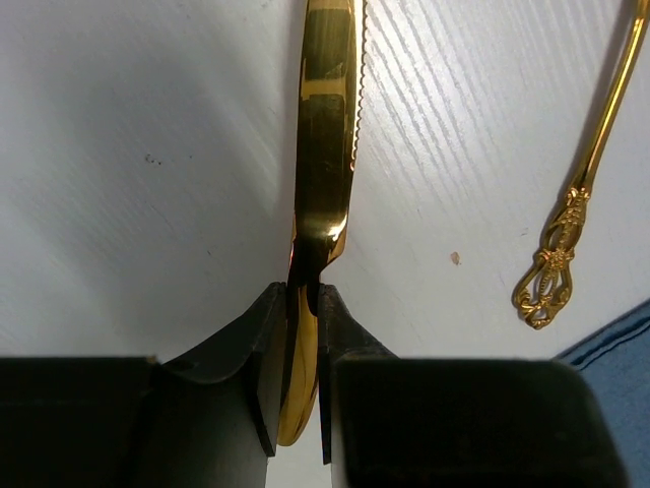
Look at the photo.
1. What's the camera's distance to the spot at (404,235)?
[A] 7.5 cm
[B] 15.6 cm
B
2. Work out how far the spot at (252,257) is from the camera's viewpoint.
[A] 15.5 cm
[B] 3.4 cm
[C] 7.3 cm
A
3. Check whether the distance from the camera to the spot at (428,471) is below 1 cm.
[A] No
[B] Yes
A
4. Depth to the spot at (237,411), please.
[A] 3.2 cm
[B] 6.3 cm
B
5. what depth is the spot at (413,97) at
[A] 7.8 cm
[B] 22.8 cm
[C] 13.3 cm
C
